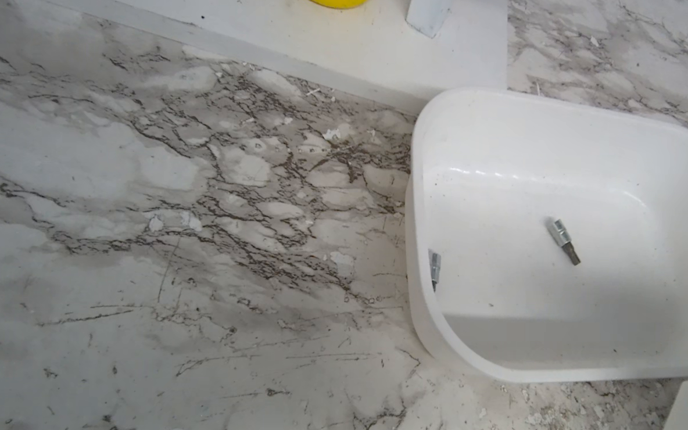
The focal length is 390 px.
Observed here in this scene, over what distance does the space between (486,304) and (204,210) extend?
0.597 ft

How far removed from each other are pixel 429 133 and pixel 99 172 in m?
0.189

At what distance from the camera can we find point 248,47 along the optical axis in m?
0.291

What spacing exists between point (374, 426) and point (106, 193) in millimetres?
192

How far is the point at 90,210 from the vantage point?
0.801 ft

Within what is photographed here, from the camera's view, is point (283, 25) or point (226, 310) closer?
point (226, 310)

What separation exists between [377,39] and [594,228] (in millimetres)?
214

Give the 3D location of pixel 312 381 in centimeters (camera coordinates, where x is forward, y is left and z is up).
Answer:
(21.5, 1.6, -8.7)

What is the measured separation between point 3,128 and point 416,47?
0.255 meters

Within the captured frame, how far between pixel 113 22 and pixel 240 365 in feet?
0.731

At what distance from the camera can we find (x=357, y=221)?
10.23 inches

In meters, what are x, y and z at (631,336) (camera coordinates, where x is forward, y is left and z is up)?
(0.243, -0.208, -0.081)

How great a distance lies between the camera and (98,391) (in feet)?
0.676

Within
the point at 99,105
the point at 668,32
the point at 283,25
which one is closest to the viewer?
the point at 99,105

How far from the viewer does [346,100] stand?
0.984ft

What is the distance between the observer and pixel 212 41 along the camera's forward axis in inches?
11.53

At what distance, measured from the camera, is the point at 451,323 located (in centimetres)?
23.4

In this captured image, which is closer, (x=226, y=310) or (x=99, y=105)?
(x=226, y=310)

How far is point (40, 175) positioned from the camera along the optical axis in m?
0.250

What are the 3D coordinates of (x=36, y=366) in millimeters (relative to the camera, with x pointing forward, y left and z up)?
(209, 142, -69)

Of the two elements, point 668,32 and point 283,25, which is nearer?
point 283,25

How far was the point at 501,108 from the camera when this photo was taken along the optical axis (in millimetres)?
244

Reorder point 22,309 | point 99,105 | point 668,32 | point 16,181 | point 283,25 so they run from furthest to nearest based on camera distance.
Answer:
point 668,32, point 283,25, point 99,105, point 16,181, point 22,309
